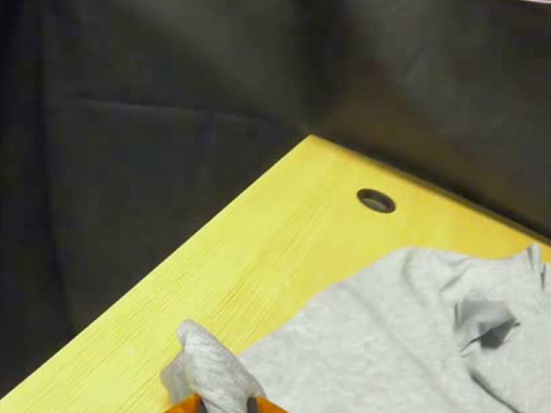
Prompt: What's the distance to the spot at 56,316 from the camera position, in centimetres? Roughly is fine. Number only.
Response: 83

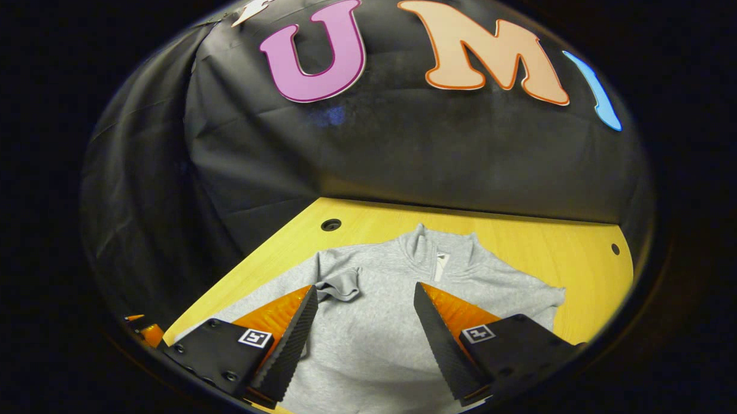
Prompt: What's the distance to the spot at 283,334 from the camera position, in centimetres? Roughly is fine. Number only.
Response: 7

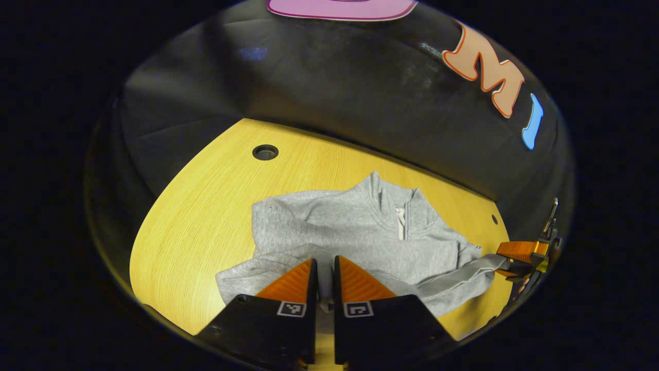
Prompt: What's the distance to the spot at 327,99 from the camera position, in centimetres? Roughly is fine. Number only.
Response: 28

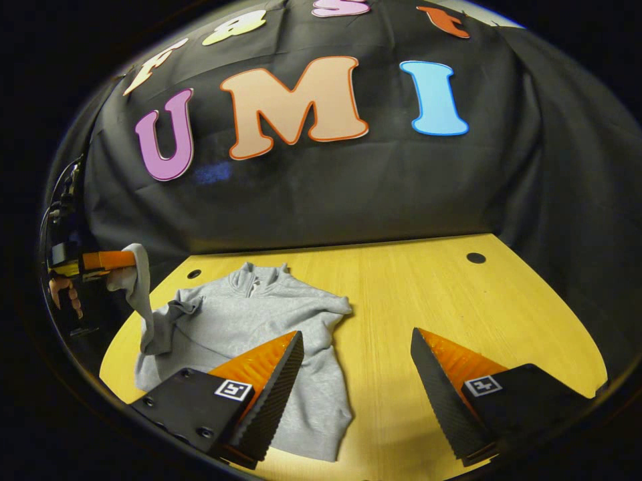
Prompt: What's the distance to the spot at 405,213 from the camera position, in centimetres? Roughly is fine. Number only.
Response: 56

